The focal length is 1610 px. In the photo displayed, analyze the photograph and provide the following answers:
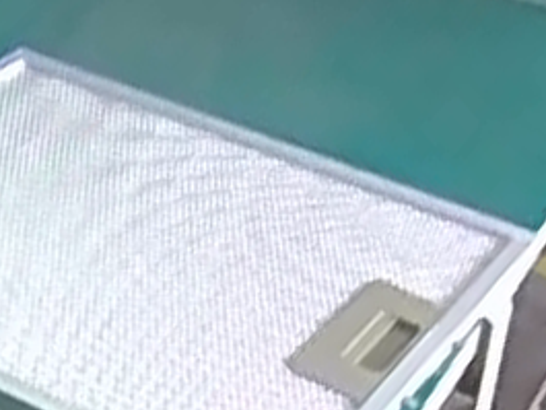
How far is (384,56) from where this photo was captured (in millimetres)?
1195

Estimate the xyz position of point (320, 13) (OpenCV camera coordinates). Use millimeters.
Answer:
(35, -143, 1202)

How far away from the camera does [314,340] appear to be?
0.74 metres

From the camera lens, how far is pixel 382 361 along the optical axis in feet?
2.42

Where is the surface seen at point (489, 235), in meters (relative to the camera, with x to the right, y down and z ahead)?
(0.108, 0.015, 0.805)

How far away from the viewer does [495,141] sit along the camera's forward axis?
116.4 cm

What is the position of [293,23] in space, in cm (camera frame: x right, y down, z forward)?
(1.5, -13.5, 120.1)

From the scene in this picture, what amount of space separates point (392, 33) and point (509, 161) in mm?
130

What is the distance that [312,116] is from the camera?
3.904 ft

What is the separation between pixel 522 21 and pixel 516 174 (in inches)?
4.33

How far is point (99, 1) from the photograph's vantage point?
118.4 cm

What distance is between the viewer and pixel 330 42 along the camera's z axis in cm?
119.9

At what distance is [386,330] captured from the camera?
29.85 inches

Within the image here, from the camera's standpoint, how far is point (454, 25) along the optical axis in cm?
117.7

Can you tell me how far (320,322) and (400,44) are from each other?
47.9cm
